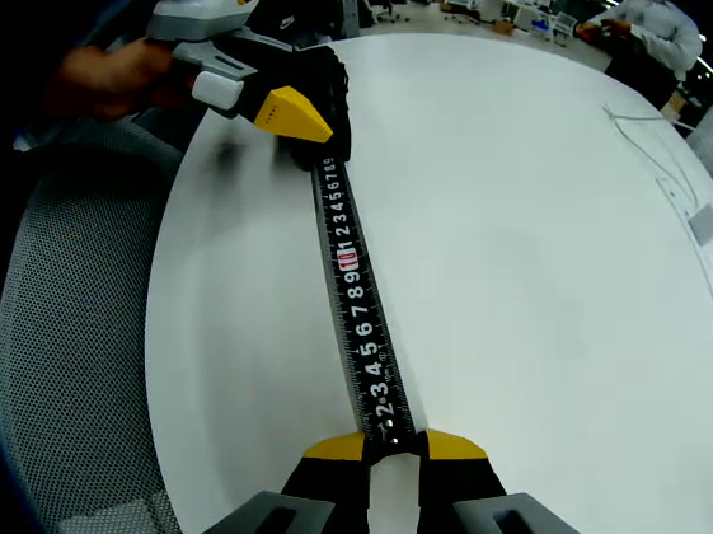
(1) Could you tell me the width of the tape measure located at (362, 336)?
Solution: 0.023 m.
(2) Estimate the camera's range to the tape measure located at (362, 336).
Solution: 0.119 m.
